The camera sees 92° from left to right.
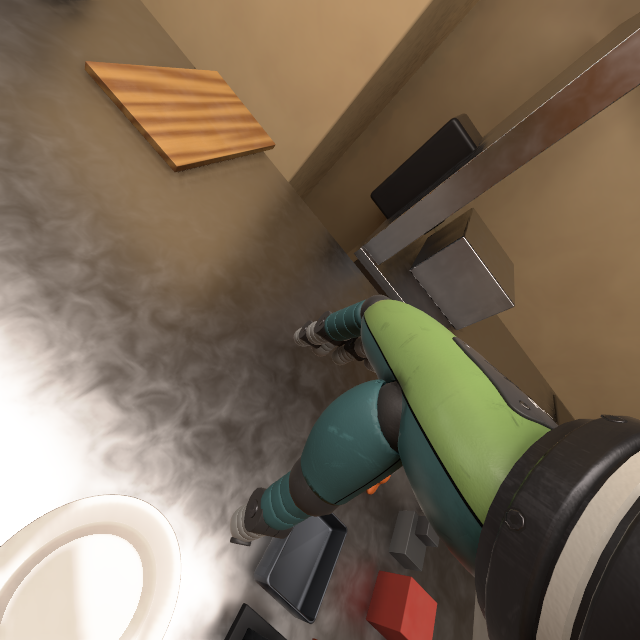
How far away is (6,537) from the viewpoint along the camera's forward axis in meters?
0.381

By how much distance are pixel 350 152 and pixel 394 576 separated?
1.931m

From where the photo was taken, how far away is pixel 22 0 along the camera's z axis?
0.704m

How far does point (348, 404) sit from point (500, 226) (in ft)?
6.350

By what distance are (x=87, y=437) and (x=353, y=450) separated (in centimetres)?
53.8

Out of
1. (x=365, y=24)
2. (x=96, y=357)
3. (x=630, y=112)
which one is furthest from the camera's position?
(x=630, y=112)

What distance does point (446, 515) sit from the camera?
7.0cm

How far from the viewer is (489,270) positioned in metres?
1.197

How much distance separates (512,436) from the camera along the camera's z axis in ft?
0.233

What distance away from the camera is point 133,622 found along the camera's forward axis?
1.358ft

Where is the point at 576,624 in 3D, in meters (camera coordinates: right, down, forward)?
(0.038, 0.045, 0.045)

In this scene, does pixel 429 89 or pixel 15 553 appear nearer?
pixel 15 553

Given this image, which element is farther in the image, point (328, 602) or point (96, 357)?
point (328, 602)

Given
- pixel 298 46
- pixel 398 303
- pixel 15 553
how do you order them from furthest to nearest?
pixel 298 46
pixel 15 553
pixel 398 303

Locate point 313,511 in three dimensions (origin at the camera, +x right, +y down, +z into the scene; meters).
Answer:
(-0.002, 0.069, 0.110)

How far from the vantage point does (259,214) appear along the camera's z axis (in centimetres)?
91.8

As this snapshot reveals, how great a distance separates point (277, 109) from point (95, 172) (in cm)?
87.9

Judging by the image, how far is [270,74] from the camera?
3.946 feet

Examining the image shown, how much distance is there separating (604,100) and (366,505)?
1.096 metres

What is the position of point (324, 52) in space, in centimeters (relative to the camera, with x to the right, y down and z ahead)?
(1.6, -94.4, 108.6)

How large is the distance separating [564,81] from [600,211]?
37.05 inches

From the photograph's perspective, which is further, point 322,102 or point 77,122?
point 322,102

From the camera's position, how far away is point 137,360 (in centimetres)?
55.3
